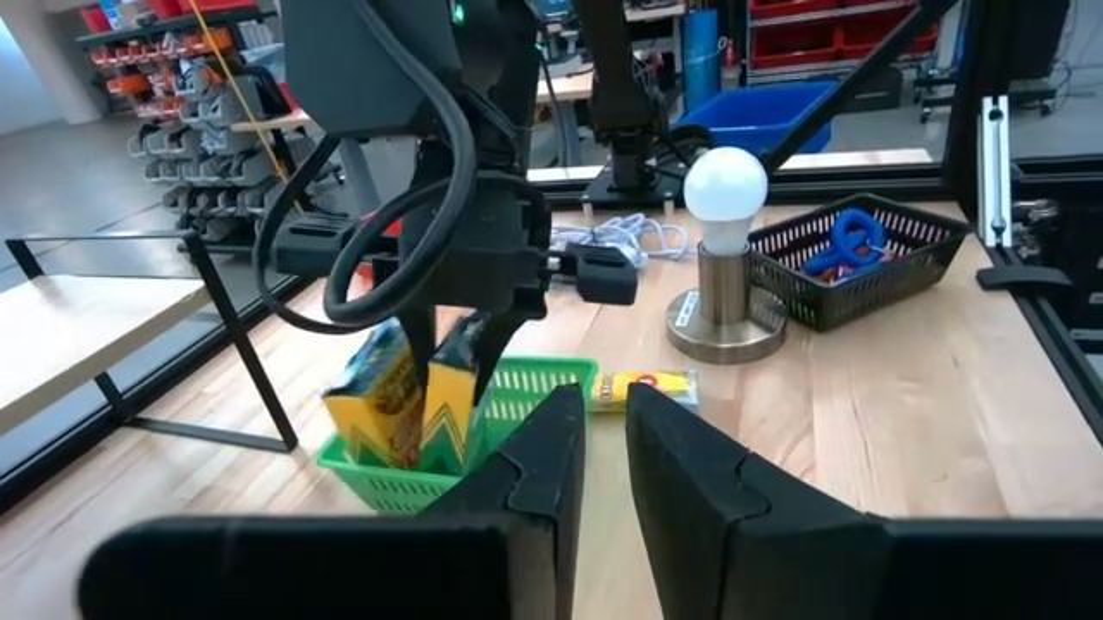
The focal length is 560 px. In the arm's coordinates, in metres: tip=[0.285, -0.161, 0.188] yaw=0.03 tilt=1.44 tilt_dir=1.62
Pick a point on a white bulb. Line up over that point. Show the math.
White bulb: pixel (726, 179)
Spot straight below the gripper: below the picture
Gap right in the picture ≈ 0.103 m
Gap up in the picture ≈ 0.303 m
Picture right, in the arm's axes = (cos(yaw), sin(yaw)) = (cos(0.03), sin(0.03)) = (1.000, 0.030)
Picture up, in the arm's axes = (-sin(yaw), cos(yaw)) = (-0.030, 1.000)
Move = gap right * picture right + gap up * picture up = 0.103 * (1.000, 0.030) + 0.303 * (-0.030, 1.000) = (0.094, 0.306) m
New position = tip + move = (0.285, -0.161) + (0.094, 0.306) = (0.379, 0.145) m
Length of the move = sqrt(0.094^2 + 0.306^2) = 0.320 m
Already lined up (within 0.02 m)? 0.320 >= 0.02, so no
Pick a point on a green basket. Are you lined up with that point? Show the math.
Green basket: pixel (397, 491)
Spot straight below the gripper: below the picture
Gap right in the picture ≈ -0.127 m
Gap up in the picture ≈ 0.150 m
Picture right, in the arm's axes = (cos(yaw), sin(yaw)) = (cos(0.03), sin(0.03)) = (1.000, 0.030)
Picture up, in the arm's axes = (-sin(yaw), cos(yaw)) = (-0.030, 1.000)
Move = gap right * picture right + gap up * picture up = -0.127 * (1.000, 0.030) + 0.150 * (-0.030, 1.000) = (-0.132, 0.146) m
New position = tip + move = (0.285, -0.161) + (-0.132, 0.146) = (0.153, -0.015) m
Length of the move = sqrt((-0.132)^2 + 0.146^2) = 0.197 m
Lined up (within 0.02 m)? 0.197 >= 0.02, so no
